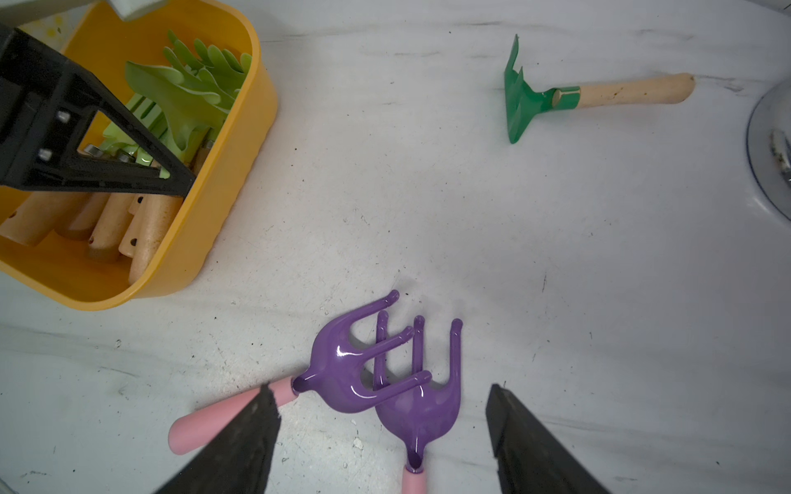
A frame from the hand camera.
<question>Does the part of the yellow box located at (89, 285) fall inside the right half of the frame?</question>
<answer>no</answer>
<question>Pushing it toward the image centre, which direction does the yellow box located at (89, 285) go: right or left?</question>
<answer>right</answer>
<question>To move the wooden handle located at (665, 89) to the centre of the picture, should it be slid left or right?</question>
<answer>left</answer>
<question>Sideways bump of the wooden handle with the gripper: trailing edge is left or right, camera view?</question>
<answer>left</answer>
